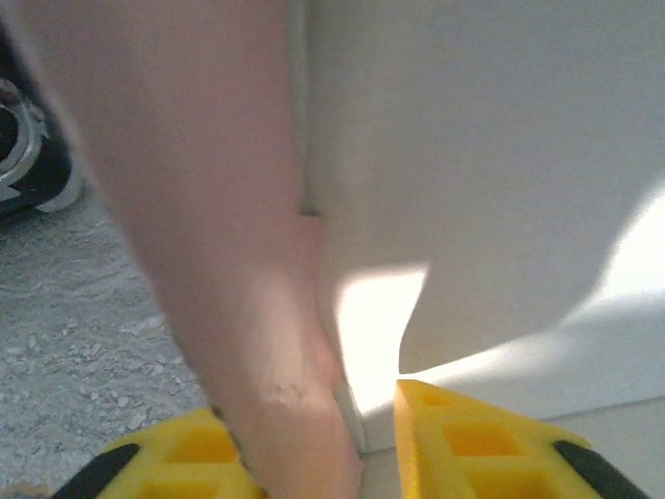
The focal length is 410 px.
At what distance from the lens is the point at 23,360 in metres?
0.133

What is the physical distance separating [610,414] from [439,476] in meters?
0.086

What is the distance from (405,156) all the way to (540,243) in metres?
0.046

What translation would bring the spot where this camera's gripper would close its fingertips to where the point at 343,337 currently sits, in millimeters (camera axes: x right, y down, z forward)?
(0, -10, 22)

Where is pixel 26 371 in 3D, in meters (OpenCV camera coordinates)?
(-0.102, 0.040, 0.132)

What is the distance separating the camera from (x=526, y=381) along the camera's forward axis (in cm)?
11.3

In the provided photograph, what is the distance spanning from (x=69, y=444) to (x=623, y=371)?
0.167 m

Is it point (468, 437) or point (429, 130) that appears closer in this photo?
point (468, 437)

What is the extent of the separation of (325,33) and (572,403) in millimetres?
129

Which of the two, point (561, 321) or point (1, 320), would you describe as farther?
point (1, 320)

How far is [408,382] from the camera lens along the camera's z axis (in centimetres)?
8.7

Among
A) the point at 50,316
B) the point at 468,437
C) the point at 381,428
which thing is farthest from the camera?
the point at 50,316

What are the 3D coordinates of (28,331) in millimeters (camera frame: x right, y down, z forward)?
(-104, 27, 136)

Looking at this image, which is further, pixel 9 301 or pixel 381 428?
pixel 9 301

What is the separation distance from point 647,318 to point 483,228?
53 millimetres

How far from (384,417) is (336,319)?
0.031 metres

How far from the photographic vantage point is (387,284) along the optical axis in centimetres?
11.6

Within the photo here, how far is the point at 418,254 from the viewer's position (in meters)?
0.117

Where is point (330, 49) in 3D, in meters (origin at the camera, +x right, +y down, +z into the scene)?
(-0.002, -0.061, 0.123)

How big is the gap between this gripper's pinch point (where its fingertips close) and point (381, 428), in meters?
0.027

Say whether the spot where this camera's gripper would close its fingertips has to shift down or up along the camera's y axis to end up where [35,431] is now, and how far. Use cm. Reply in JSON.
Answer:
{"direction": "down", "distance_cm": 2.3}

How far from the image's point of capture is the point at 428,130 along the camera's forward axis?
4.74 inches

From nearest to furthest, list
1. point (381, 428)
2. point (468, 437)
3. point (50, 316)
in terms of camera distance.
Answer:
point (468, 437) → point (381, 428) → point (50, 316)

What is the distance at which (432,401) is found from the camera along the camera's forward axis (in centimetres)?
7.9

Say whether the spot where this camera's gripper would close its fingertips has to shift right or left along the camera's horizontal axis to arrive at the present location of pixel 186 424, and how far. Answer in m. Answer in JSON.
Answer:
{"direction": "left", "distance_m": 0.028}

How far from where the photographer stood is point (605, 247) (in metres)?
0.117

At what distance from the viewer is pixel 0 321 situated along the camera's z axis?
13.7 centimetres
